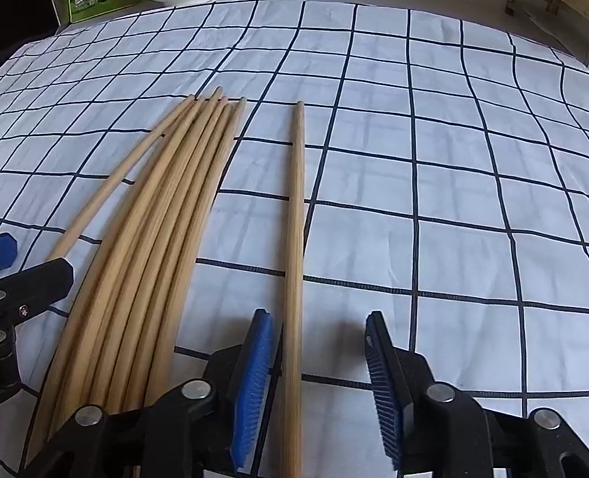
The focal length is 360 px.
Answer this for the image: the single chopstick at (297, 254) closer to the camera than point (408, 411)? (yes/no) no
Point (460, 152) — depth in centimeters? 18.1 cm
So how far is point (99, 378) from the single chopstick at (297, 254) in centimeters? 9.2 cm
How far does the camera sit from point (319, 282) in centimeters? 13.9 cm
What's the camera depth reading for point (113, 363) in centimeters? 11.7 cm
